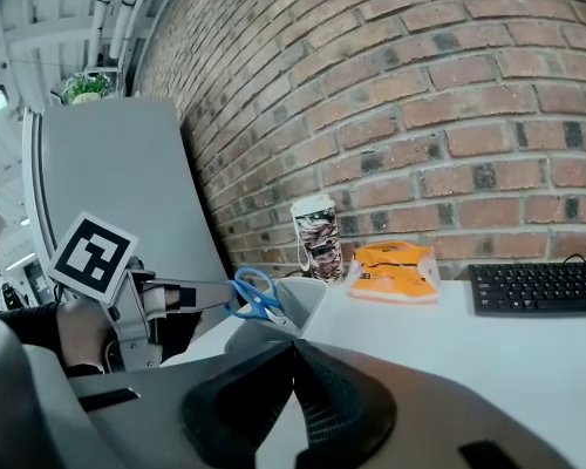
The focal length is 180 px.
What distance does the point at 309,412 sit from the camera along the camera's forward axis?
0.239ft

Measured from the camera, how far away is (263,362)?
0.071 metres

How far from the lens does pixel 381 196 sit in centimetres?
30.7

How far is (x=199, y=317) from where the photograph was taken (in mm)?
191

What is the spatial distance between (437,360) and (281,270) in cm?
46.2

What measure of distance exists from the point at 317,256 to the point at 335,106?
0.965 ft

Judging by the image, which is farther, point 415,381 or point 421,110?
point 421,110

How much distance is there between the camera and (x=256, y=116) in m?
0.420

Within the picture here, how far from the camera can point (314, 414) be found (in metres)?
0.069

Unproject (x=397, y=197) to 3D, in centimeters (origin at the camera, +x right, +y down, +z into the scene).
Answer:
(18.7, -6.9, 29.0)

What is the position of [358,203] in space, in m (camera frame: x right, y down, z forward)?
(0.128, -0.063, 0.339)

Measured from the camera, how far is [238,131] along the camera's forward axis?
475 millimetres

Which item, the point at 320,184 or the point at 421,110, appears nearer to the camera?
the point at 421,110

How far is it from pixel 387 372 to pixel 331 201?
0.963 feet

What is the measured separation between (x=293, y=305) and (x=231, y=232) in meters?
0.502

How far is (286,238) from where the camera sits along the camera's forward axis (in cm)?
49.3

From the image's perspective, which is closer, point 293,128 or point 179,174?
point 293,128

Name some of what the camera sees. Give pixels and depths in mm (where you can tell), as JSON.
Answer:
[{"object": "scissors", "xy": [252, 296]}, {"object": "container", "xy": [299, 293], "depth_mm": 229}]
